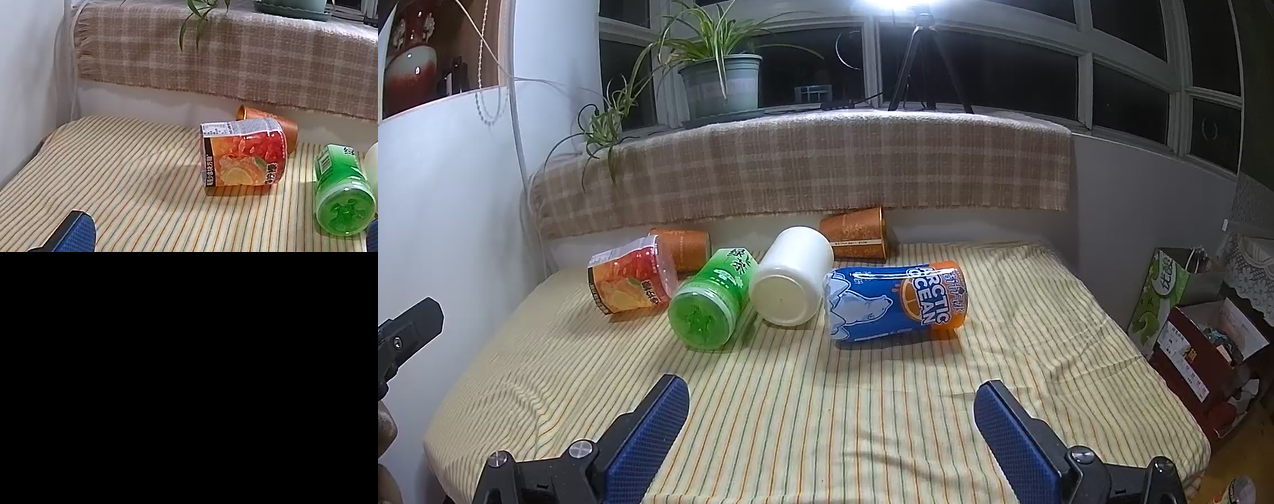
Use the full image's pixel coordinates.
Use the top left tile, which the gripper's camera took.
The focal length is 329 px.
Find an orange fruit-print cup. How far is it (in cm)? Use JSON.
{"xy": [244, 158], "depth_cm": 36.8}
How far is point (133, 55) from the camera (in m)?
0.515
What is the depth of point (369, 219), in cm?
32.0
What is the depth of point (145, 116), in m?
0.556
